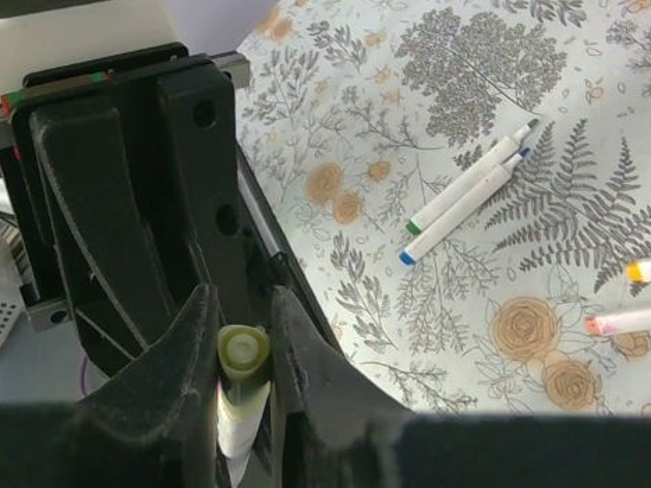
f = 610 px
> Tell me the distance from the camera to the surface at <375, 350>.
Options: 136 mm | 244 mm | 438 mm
438 mm
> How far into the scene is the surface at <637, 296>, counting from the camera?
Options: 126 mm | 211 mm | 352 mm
352 mm
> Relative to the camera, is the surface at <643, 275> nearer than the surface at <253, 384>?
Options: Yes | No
No
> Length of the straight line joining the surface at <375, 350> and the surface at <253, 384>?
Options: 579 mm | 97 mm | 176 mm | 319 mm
319 mm
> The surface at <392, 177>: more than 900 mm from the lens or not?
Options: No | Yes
No
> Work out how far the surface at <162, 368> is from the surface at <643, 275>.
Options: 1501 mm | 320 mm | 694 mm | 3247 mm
320 mm
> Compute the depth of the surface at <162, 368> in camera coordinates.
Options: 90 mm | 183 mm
90 mm
